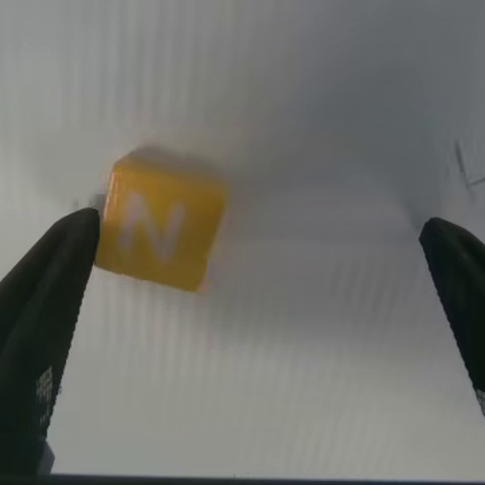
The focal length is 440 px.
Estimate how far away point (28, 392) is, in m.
0.081
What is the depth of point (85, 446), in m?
0.156
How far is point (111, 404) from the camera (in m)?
0.149
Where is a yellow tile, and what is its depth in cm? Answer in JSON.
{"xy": [165, 204], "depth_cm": 11.1}
